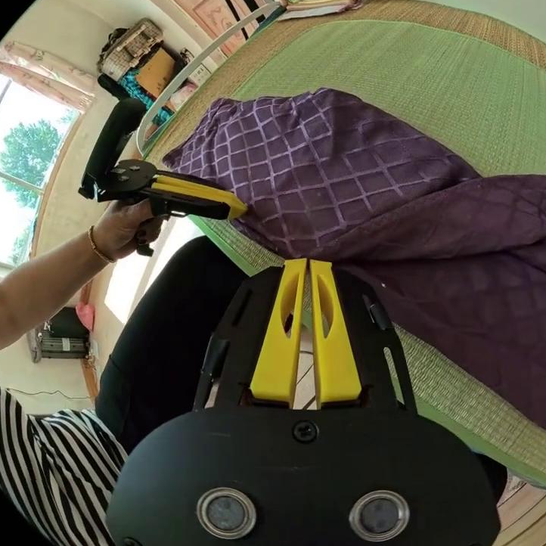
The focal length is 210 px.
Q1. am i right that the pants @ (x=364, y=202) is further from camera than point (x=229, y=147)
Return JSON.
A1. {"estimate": false}

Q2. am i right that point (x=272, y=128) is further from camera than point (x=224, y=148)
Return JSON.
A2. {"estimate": false}

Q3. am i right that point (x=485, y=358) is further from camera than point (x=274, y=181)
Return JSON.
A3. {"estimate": false}

